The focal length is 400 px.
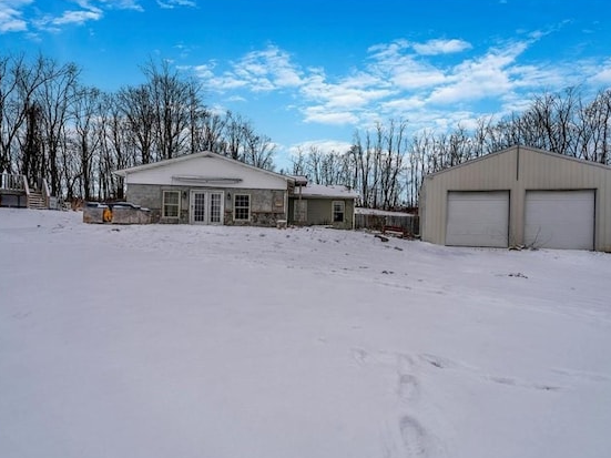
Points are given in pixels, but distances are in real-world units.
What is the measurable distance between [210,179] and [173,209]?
7.43 ft

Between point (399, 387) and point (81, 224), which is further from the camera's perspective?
point (81, 224)

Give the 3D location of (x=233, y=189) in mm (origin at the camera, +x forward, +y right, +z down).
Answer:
(19506, -3514, -1953)

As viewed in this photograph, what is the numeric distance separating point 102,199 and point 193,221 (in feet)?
64.3

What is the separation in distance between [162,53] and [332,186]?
20522 millimetres

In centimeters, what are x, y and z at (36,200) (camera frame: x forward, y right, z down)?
(2152, -1441, -154)

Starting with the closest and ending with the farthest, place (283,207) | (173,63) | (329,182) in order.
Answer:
(283,207) → (173,63) → (329,182)

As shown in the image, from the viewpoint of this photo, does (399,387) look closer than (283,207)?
Yes

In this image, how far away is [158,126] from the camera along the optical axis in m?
34.0

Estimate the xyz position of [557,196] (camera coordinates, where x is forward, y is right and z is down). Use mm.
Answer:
(14643, 9358, -1197)

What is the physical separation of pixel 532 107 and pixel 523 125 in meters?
1.50

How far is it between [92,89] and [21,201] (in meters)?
16.1

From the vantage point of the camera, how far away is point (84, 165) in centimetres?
3332

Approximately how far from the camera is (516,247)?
14.6 m

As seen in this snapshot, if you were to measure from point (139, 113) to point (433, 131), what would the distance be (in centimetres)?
2642

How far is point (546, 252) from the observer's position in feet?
44.6

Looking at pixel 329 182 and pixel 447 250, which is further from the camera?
pixel 329 182

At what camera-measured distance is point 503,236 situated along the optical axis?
15.2 metres

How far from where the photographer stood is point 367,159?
40.4 metres

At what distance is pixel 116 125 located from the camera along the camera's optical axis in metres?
34.8

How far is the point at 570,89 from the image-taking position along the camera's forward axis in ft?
91.2

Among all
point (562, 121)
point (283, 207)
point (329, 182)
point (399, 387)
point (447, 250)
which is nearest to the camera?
point (399, 387)

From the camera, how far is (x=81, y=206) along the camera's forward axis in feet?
88.4
